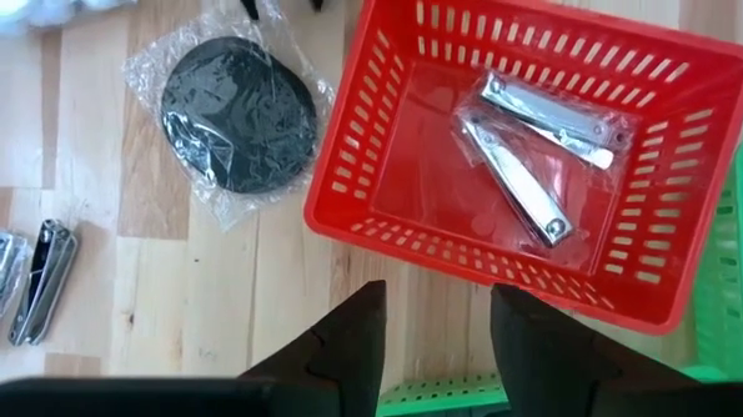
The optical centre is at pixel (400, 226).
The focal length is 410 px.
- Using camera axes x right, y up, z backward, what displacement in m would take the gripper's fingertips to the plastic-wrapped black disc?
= (-0.103, 0.090, -0.120)
